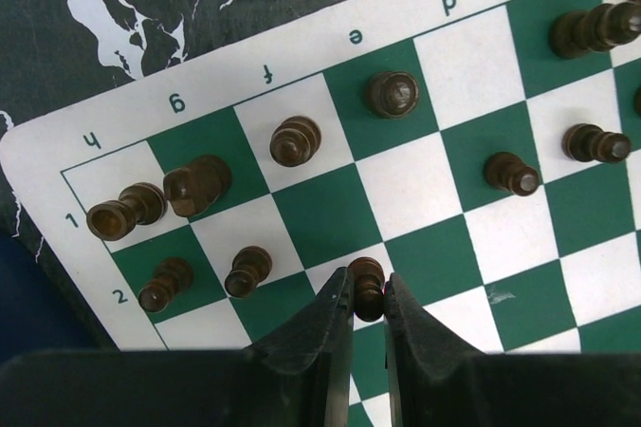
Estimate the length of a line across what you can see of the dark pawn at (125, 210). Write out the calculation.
Actual size ≈ 1.2 cm
Opposite edges: (118, 197), (134, 227)
Size in the image = √((134 − 118)² + (227 − 197)²) = 34 px
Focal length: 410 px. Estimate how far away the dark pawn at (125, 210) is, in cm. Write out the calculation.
Distance = focal length × actual size ÷ size in the image = 410 × 1.2 ÷ 34 = 14.5 cm
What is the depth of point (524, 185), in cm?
14.8
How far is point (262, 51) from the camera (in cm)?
15.3
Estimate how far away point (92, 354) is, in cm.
3.3
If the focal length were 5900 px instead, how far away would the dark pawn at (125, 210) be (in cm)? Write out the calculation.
Distance = focal length × actual size ÷ size in the image = 5900 × 1.2 ÷ 34 = 208.2 cm
